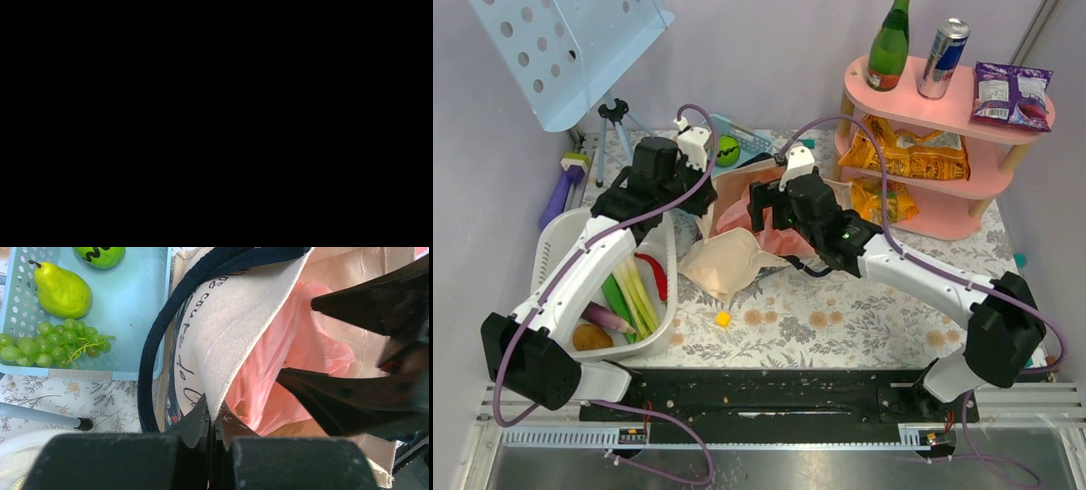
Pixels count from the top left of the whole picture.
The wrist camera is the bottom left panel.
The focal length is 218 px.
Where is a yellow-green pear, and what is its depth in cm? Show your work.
Position in the image: (62, 292)
Edge pixels: (47, 312), (66, 269)
Apparent size = sqrt((66 - 47)**2 + (312 - 269)**2) = 47 px
True size ~ 7.0 cm
Distance from the camera = focal length * true size / apparent size = 218 * 7.0 / 47 = 32.5 cm
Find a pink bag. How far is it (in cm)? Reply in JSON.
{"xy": [283, 348], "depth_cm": 21.5}
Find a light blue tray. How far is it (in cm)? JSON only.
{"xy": [136, 307], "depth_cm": 38.4}
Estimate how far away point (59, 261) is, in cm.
37.3
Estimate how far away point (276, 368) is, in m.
0.199
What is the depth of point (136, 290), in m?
0.388
